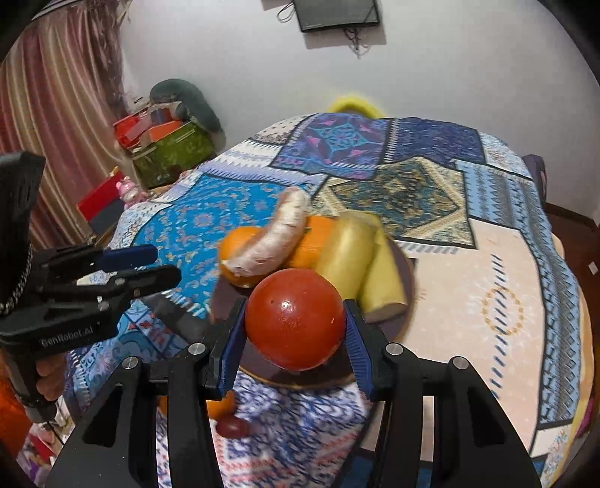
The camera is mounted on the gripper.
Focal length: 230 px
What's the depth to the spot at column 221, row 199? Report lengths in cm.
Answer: Depth: 37.4 cm.
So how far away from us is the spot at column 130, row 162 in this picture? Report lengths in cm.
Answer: 127.6 cm.
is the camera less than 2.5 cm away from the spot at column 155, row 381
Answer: Nope.
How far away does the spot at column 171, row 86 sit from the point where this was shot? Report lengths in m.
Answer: 1.080 m or so.
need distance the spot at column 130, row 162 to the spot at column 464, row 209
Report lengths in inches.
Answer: approx 71.8 in
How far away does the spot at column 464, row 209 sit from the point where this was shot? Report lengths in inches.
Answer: Its depth is about 10.3 in.
